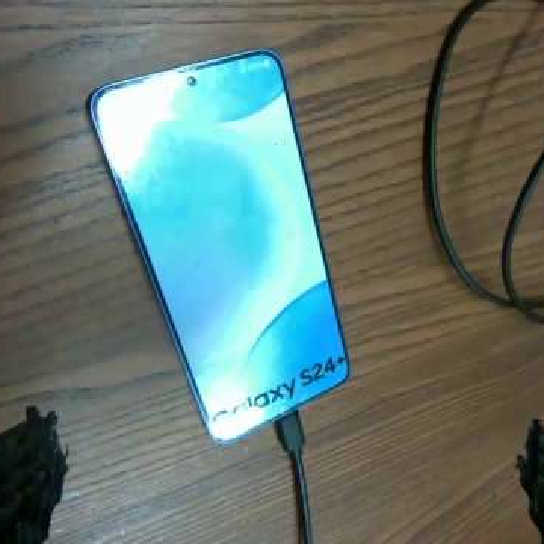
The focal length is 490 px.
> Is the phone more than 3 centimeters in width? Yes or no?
Yes
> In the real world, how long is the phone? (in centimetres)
15.7 centimeters
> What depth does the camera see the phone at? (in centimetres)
18.3 centimeters
